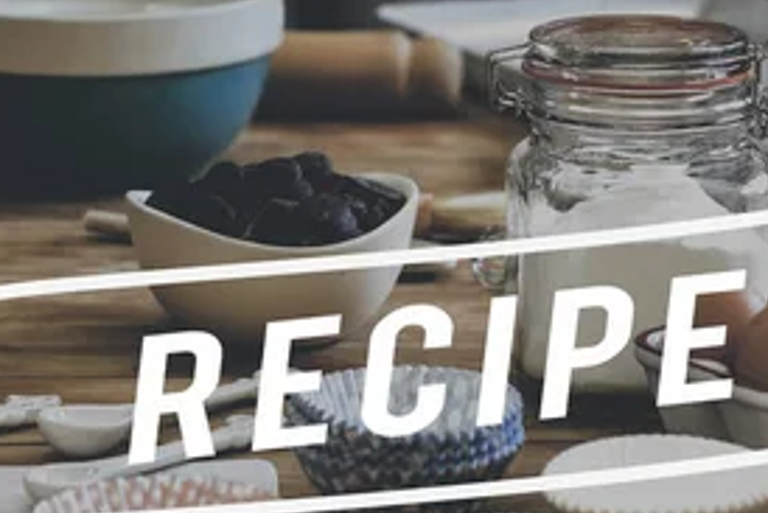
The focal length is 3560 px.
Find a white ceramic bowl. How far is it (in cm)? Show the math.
Position in the image: (267, 292)
Opposite edges: (141, 267), (399, 270)
Apparent size = √((399 - 141)² + (270 - 267)²) = 258 px
True size ≈ 11.2 cm
Depth = focal length · true size / apparent size = 3560 · 11.2 / 258 = 154.5 cm
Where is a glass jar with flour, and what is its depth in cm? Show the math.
Position in the image: (632, 169)
Opposite edges: (573, 388), (674, 18)
Apparent size = √((674 - 573)² + (388 - 18)²) = 384 px
True size ≈ 15.9 cm
Depth = focal length · true size / apparent size = 3560 · 15.9 / 384 = 147.4 cm
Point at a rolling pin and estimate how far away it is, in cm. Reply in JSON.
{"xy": [287, 82], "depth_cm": 204.7}
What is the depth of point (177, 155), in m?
1.84
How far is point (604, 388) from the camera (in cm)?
148.1
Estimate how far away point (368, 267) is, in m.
1.54
